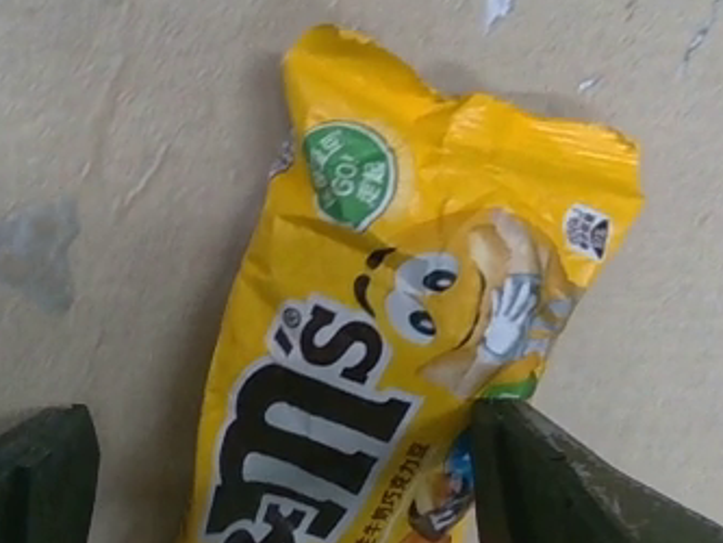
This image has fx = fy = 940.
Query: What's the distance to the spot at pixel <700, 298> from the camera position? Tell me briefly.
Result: Maybe 187 mm.
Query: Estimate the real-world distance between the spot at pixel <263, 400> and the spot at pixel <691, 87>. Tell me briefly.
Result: About 98 mm apart.
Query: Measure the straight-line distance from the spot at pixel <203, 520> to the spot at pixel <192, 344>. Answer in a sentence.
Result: The distance is about 28 mm.
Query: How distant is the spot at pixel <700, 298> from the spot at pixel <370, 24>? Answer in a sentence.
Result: My estimate is 88 mm.
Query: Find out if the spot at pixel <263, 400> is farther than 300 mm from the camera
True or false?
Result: False
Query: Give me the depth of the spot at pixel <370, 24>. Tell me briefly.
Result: Looks like 148 mm.
